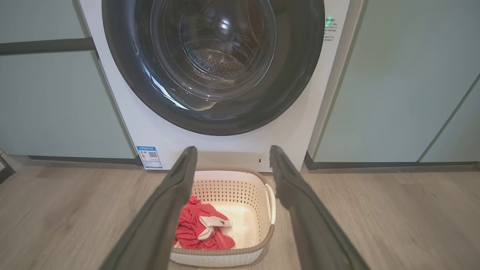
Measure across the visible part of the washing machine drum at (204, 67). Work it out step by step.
Physical size ≈ 47.2 cm
Edges: (118, 67), (314, 67)
Size in pixels = 314 − 118 = 196 px
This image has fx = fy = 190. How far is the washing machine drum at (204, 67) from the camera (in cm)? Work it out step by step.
Depth = focal length × physical size ÷ size in pixels = 190 × 47.2 ÷ 196 = 45.8 cm
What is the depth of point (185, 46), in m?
0.47
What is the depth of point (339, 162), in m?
0.69
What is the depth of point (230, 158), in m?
0.67
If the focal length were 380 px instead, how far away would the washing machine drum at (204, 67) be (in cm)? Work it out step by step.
Depth = focal length × physical size ÷ size in pixels = 380 × 47.2 ÷ 196 = 91.5 cm
